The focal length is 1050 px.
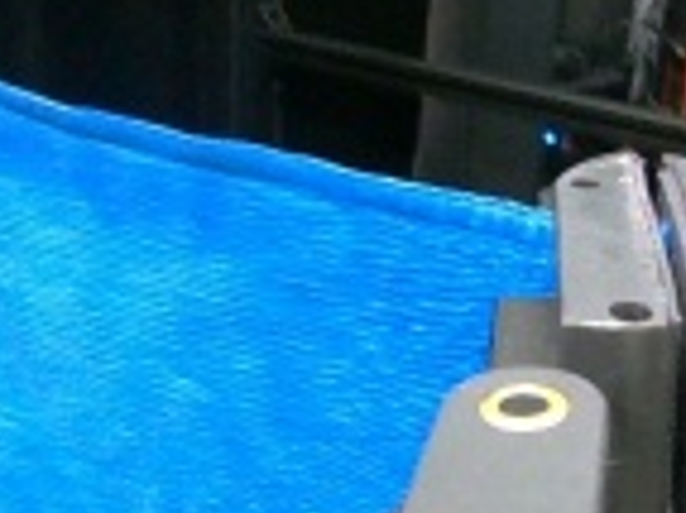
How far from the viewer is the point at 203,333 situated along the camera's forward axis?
192 millimetres

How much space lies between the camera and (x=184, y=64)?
1.622 m

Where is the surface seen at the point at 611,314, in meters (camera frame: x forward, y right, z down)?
(0.081, 0.021, 0.005)

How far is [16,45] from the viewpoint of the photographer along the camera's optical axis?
57.46 inches

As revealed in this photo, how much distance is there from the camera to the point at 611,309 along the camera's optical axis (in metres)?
0.081

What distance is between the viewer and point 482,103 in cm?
128.1

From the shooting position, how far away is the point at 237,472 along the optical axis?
190 mm

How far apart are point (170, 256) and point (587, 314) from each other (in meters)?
0.124

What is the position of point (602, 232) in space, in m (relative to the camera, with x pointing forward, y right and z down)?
(0.094, 0.024, -0.002)

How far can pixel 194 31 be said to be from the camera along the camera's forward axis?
5.266ft

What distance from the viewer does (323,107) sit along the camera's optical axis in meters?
1.614

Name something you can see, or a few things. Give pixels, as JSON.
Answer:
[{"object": "cloth", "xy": [122, 338]}]
